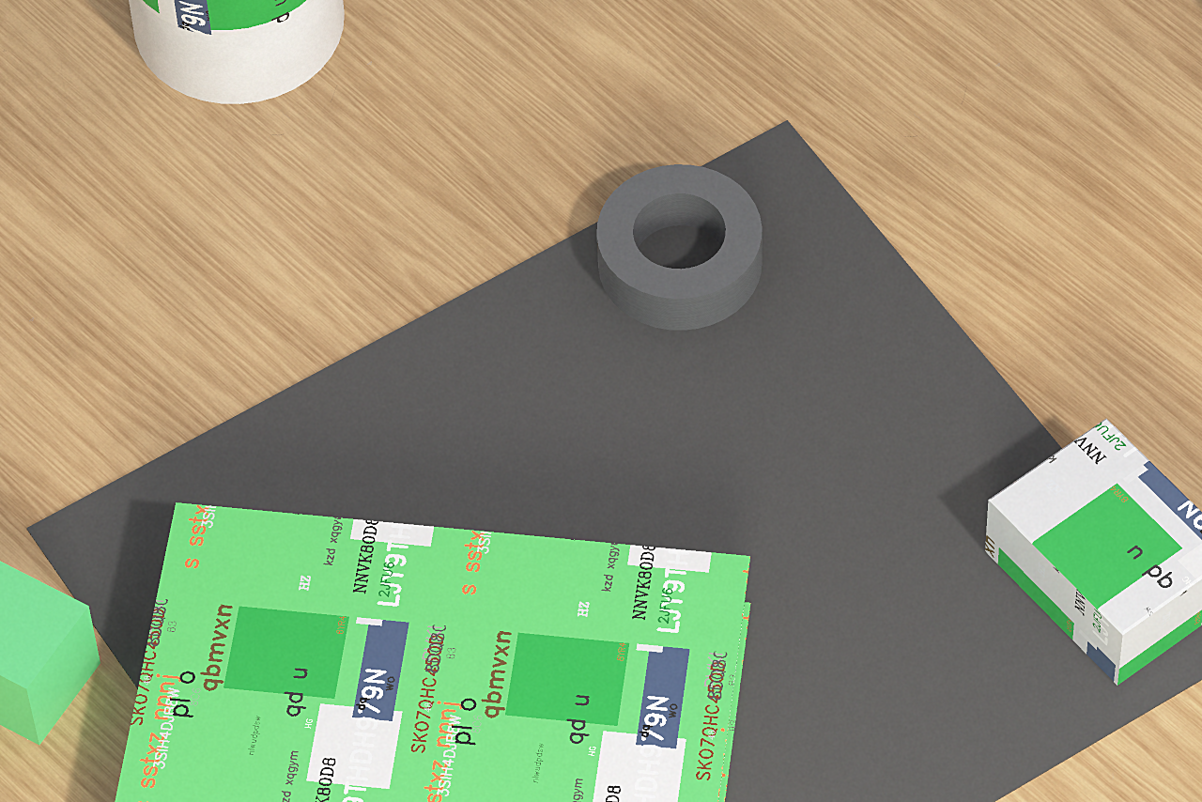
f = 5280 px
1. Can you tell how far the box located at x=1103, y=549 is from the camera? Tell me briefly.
The box located at x=1103, y=549 sits about 1.72 m away.
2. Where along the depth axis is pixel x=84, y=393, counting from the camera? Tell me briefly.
Maybe 1.81 m.
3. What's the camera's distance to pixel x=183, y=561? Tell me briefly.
Roughly 1.73 m from the viewpoint.
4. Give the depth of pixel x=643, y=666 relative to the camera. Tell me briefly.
Depth: 1.71 m.
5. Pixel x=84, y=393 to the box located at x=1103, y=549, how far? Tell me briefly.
They're about 0.36 m apart.
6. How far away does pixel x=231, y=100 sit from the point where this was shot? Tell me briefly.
About 1.88 m from the camera.
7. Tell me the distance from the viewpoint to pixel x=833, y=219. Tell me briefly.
Close to 1.84 m.
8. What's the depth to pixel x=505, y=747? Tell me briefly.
The camera is 1.69 m from pixel x=505, y=747.
